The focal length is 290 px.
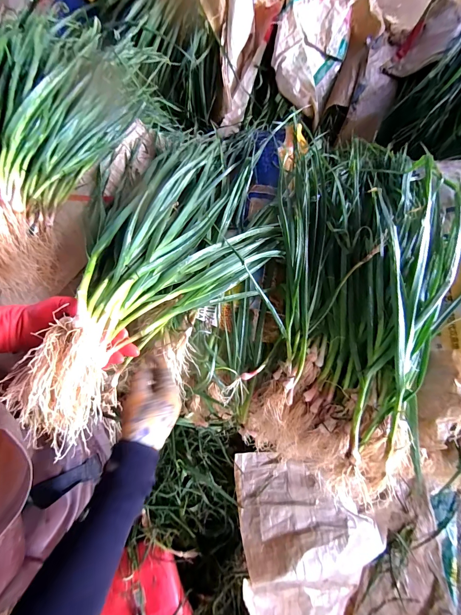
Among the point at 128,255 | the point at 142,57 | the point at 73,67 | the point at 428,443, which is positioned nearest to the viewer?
the point at 128,255

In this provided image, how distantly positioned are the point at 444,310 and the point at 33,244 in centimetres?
78.7

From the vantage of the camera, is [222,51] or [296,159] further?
[222,51]

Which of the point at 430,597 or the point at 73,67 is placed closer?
the point at 73,67

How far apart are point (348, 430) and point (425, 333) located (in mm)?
208

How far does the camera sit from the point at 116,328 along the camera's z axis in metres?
0.380

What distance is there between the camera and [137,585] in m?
0.883

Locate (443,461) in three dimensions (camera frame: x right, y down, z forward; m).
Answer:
(0.400, 0.291, 0.548)

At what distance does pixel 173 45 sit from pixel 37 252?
729mm

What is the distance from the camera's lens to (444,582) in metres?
1.077

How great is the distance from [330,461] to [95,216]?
2.323 feet

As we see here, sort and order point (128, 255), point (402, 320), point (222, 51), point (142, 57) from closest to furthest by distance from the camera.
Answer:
point (128, 255) → point (402, 320) → point (142, 57) → point (222, 51)

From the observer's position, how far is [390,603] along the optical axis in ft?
3.525

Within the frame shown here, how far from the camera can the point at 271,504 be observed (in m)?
0.908

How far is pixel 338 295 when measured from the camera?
535 mm

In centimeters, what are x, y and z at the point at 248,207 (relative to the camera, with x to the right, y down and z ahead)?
(3.5, -20.4, 59.5)

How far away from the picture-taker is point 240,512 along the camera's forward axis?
88.1 centimetres

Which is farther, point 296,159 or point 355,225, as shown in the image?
point 296,159

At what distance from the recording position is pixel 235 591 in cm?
92.4

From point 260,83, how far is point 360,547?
1502 mm

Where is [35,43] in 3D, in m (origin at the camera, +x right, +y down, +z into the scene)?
(-0.395, -0.531, 0.573)

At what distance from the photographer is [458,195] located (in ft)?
1.887

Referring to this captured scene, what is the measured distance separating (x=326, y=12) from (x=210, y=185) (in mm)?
766
